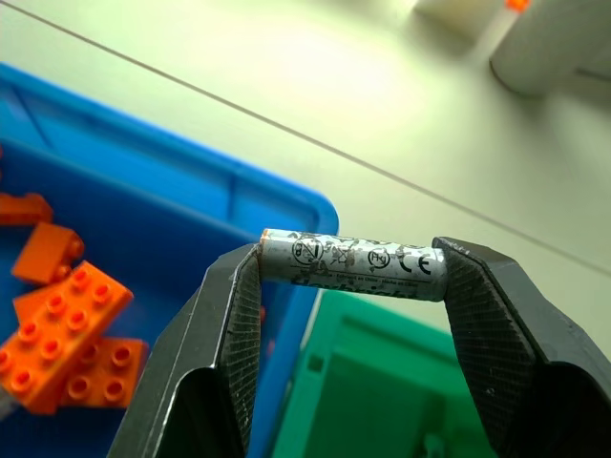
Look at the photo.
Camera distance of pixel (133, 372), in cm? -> Maybe 18.1 centimetres.
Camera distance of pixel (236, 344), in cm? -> Maybe 6.7 centimetres.
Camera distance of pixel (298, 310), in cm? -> Maybe 16.8 centimetres.
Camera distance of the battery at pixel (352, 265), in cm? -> Maybe 9.5 centimetres.
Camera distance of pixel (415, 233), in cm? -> Maybe 28.4 centimetres.
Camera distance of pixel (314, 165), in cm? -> Maybe 28.4 centimetres.
